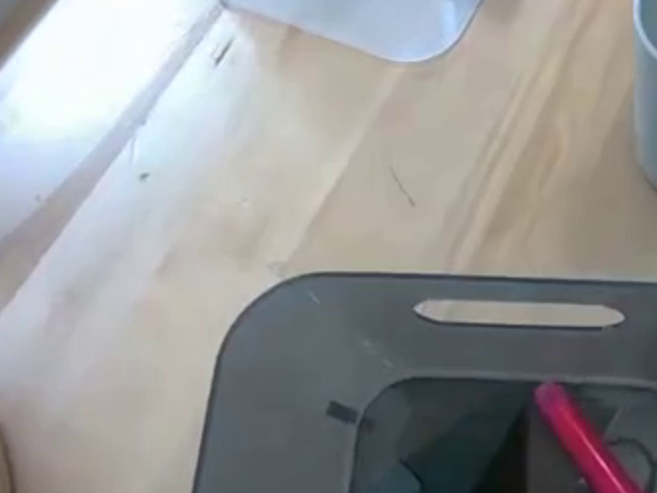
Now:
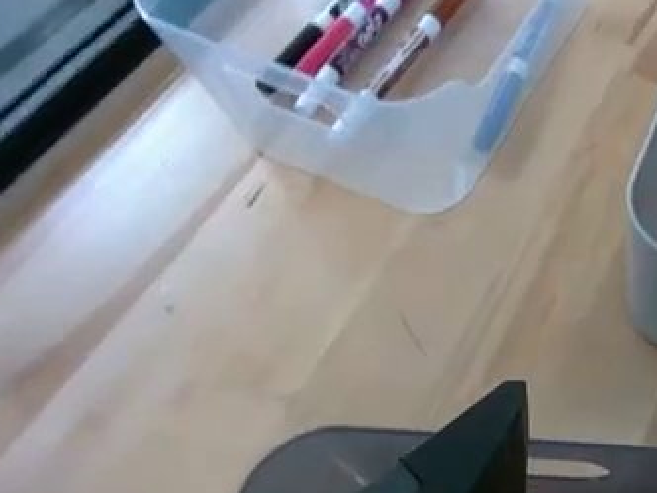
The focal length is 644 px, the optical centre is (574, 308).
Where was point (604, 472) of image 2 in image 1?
[619, 317]
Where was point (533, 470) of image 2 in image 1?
[541, 318]
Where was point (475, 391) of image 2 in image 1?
[479, 248]
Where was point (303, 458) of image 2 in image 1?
[290, 308]
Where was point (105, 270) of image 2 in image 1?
[70, 137]
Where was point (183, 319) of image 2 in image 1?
[159, 187]
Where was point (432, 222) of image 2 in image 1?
[421, 72]
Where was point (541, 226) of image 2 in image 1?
[541, 72]
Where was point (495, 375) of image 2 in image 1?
[499, 229]
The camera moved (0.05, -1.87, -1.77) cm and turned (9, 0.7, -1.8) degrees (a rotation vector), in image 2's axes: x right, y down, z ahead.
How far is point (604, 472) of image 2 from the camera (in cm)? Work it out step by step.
In image 1: (619, 317)
Lens distortion: small
Corrected for the turn = (619, 317) rotated by (-9, -0.7, 1.8) degrees = (610, 421)
Disparity in y = 421 - 472 = -51 px
Pixels from centre = 421 - 308 = 113 px
Depth = (focal length * move down - pixels from centre * move ahead) / disparity = (644 * (-1.87) - 113 * (-1.77)) / (-51) = (-1204.28 - (-200.01)) / (-51) = -1004.27 / (-51) = 19.7 cm
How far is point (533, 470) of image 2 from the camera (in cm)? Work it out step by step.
In image 1: (541, 318)
Lens distortion: small
Corrected for the turn = (541, 318) rotated by (-9, -0.7, 1.8) degrees = (531, 419)
Disparity in y = 419 - 470 = -51 px
Pixels from centre = 419 - 308 = 111 px
Depth = (focal length * move down - pixels from centre * move ahead) / disparity = (644 * (-1.87) - 111 * (-1.77)) / (-51) = (-1204.28 - (-196.47)) / (-51) = -1007.81 / (-51) = 19.8 cm
